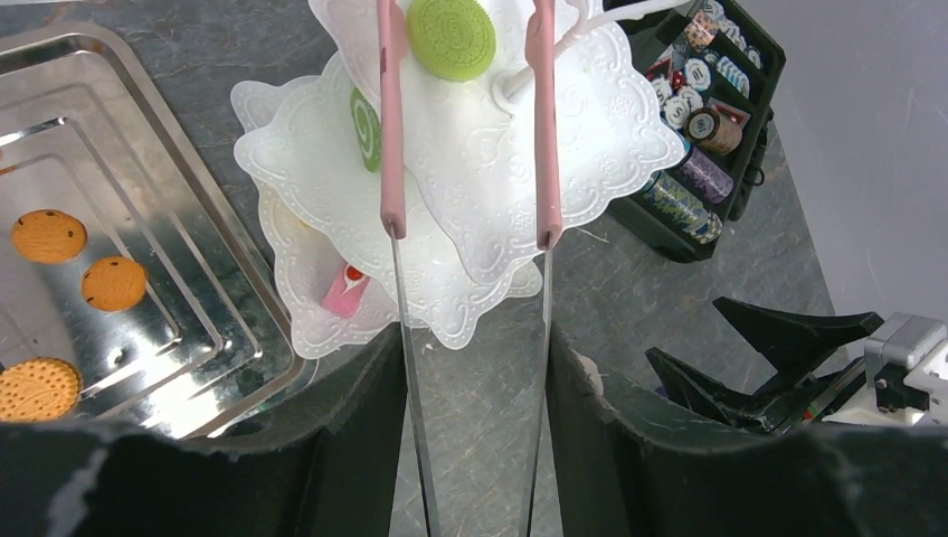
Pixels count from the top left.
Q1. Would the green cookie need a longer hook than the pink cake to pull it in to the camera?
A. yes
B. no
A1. B. no

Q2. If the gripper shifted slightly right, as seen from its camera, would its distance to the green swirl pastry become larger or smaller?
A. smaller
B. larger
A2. B. larger

